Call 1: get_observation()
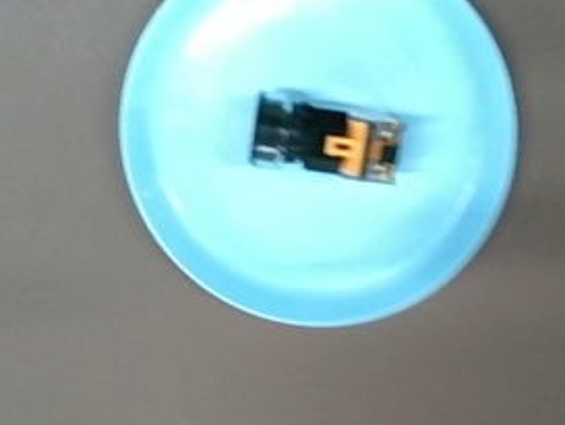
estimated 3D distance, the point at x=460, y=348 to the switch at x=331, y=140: 5 inches.
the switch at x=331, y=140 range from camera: 14 inches.
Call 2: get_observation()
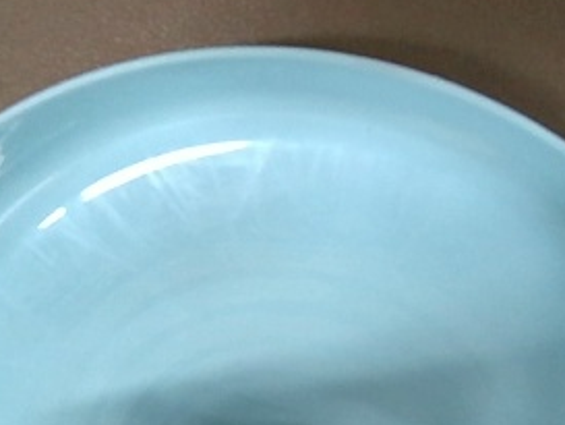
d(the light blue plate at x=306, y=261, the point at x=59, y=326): 2 inches.
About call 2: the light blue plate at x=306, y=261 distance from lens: 6 inches.
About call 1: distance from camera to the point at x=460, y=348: 16 inches.
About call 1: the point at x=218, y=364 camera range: 17 inches.
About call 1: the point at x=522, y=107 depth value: 15 inches.
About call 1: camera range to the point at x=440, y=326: 16 inches.
